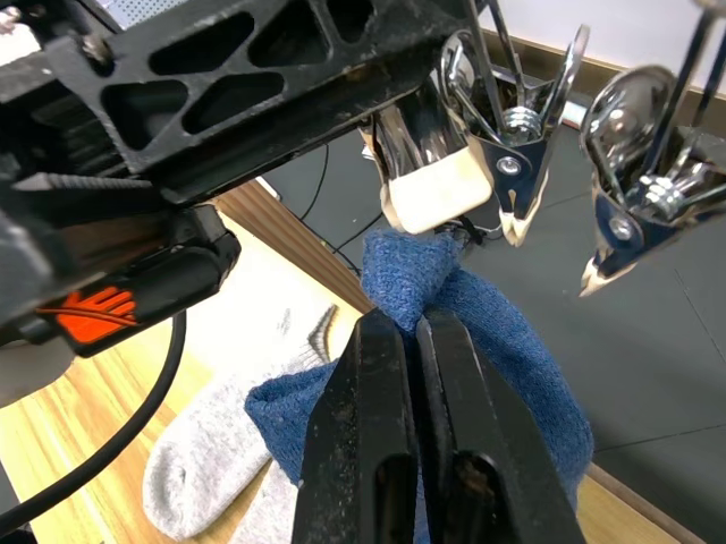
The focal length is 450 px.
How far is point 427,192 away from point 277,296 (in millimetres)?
271

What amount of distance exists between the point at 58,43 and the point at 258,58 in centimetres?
3.0

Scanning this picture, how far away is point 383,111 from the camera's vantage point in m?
0.085

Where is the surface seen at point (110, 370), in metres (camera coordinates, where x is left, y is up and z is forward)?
(0.219, -0.085, 0.384)

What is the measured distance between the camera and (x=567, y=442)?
0.108m

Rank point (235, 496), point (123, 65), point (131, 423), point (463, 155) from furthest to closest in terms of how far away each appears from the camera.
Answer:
point (235, 496), point (131, 423), point (463, 155), point (123, 65)

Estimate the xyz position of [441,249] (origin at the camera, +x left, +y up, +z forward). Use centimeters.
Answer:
(-1.9, 0.5, 10.3)

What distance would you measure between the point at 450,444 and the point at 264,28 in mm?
68

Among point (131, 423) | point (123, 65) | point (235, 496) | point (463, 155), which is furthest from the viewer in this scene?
point (235, 496)

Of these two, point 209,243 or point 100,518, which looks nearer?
point 209,243

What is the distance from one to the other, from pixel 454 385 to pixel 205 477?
0.291 metres

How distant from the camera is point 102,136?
75mm

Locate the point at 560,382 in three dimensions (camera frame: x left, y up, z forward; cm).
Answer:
(-5.0, -2.8, 11.0)

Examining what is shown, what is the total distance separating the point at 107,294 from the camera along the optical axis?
77mm

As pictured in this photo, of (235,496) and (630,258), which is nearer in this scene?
(630,258)

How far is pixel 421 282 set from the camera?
0.097 metres

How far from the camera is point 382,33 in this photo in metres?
0.071

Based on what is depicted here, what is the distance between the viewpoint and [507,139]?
0.273ft

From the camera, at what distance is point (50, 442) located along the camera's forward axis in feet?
1.239

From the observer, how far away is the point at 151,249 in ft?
0.254

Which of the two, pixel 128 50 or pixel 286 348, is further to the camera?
pixel 286 348
